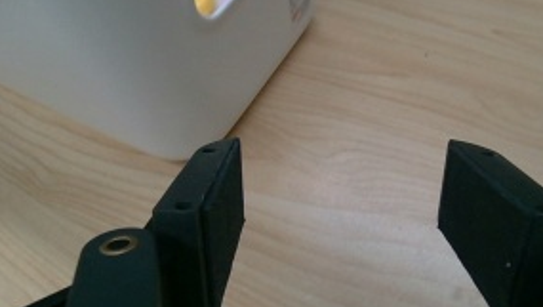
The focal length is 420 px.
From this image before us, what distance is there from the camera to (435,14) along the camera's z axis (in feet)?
0.965

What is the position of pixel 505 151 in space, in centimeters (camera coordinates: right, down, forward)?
(13.5, -0.1, 22.8)

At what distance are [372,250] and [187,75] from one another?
0.416ft

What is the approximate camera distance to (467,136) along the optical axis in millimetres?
237

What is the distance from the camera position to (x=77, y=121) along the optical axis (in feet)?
0.910

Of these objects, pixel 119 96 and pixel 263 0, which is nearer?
pixel 119 96

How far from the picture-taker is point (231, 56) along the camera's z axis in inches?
8.61

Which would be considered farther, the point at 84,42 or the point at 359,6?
the point at 359,6

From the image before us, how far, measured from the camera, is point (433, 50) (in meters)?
0.276

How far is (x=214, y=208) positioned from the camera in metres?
0.079

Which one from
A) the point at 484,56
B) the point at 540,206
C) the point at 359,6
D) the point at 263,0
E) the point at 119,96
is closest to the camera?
the point at 540,206

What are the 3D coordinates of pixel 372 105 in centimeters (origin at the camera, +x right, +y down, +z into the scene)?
(6.5, -3.0, 25.9)

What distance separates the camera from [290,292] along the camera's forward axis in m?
0.208

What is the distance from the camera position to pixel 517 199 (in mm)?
73

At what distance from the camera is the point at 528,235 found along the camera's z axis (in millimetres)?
69

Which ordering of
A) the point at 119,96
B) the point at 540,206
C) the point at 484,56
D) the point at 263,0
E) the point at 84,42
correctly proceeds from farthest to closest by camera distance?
the point at 484,56 > the point at 263,0 > the point at 119,96 > the point at 84,42 > the point at 540,206

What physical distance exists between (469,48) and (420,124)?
0.075 metres

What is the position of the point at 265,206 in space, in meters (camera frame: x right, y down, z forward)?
(-0.003, 0.030, 0.235)

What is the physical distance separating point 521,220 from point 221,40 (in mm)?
165

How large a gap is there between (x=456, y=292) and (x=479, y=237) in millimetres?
129

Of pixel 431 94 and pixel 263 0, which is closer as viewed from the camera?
pixel 263 0

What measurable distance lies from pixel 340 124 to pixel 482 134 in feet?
0.280
